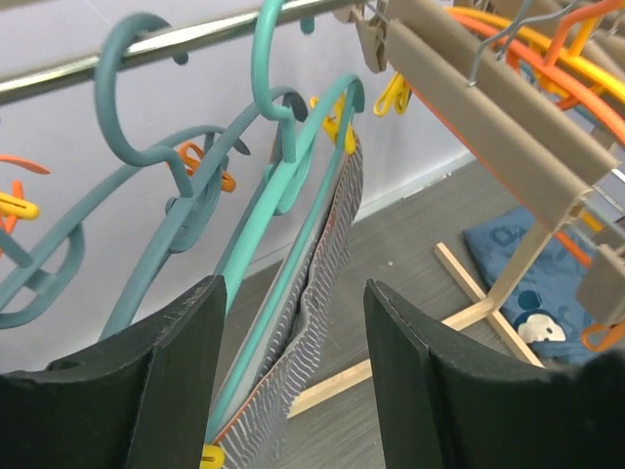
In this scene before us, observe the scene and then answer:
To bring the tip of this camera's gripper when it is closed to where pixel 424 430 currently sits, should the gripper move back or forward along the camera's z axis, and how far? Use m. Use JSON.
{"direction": "back", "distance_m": 0.070}

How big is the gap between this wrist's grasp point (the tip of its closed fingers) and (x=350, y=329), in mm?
550

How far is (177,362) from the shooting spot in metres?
0.088

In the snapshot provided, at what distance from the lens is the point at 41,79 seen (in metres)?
0.147

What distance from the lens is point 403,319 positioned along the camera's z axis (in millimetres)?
102

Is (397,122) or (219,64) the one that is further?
(397,122)

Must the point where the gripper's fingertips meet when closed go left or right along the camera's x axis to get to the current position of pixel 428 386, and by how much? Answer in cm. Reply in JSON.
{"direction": "right", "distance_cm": 2.8}

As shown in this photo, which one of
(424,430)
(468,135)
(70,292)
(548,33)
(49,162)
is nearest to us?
(424,430)

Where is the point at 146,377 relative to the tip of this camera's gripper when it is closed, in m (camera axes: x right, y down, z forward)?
(-0.021, 0.006, -0.078)

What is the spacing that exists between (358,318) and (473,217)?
308 mm

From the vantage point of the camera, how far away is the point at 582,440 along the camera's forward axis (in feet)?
0.136

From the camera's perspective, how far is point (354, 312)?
0.697m

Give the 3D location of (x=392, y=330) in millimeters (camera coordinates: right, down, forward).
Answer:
(19, 24, 104)

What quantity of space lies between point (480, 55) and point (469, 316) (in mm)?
483

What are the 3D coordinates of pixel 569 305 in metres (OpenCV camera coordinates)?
(0.399, 0.110, 0.662)

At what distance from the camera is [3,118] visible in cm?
39.2

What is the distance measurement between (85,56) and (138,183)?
0.396 meters

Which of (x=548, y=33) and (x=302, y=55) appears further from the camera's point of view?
(x=302, y=55)

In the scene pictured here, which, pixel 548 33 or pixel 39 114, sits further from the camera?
pixel 39 114

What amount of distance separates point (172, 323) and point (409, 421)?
5.6 centimetres

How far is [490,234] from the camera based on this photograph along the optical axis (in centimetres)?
73.3

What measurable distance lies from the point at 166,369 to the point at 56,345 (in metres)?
0.680

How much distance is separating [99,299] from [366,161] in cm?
48.9

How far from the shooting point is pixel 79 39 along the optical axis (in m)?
0.382

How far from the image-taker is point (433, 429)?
74mm

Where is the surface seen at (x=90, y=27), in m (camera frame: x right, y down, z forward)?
(-0.204, -0.190, 0.380)

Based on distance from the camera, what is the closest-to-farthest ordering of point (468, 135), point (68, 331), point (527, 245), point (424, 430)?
point (424, 430) → point (468, 135) → point (527, 245) → point (68, 331)
